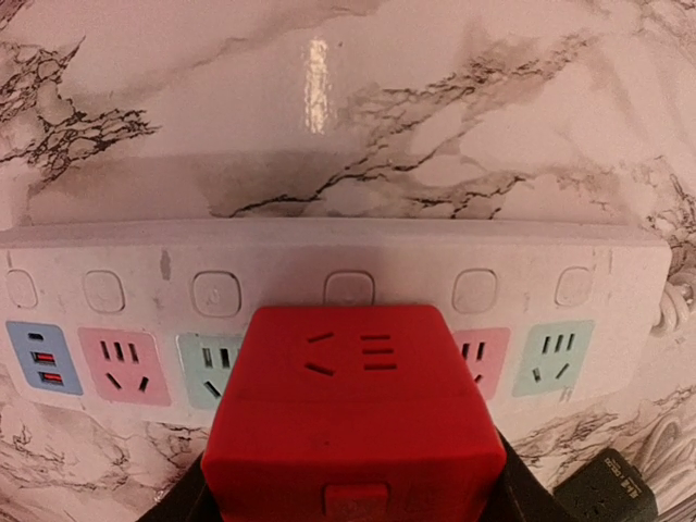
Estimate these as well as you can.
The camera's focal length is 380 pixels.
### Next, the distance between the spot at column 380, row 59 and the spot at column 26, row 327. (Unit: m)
Around 0.174 metres, point to point.

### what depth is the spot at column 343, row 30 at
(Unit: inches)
Estimated at 4.9 inches.

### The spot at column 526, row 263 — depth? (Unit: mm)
116 millimetres, roughly.

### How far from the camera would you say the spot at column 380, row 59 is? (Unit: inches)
I'd estimate 5.0 inches.

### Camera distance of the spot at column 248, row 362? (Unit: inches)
3.4 inches from the camera.

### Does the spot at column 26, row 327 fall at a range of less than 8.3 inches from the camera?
Yep

